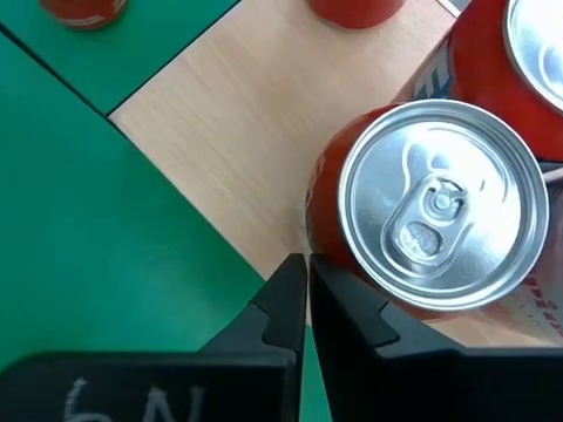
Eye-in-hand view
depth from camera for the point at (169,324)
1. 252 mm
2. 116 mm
1. 252 mm
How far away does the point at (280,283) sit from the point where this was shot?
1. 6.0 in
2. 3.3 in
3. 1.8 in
2. 3.3 in
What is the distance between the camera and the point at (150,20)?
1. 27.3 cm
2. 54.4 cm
1. 27.3 cm
